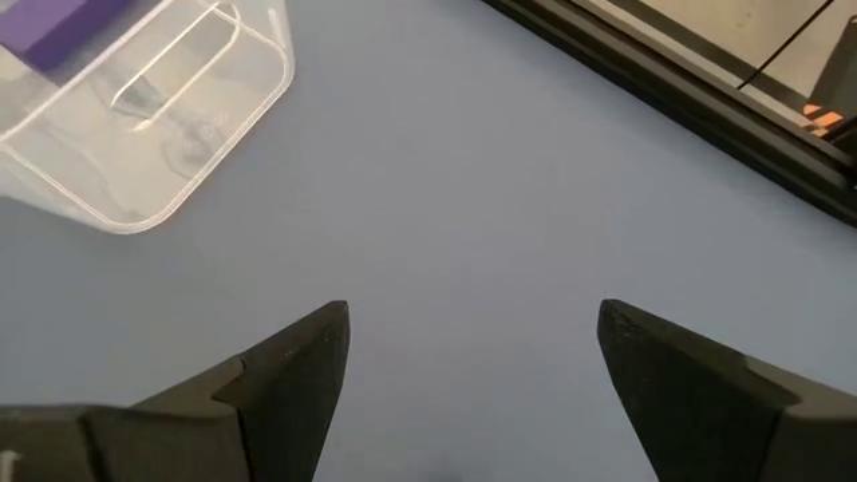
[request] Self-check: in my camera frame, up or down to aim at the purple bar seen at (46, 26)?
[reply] up
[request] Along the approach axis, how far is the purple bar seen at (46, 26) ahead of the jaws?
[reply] 4.8 inches
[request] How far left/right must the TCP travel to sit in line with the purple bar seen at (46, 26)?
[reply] left: 7.3 inches
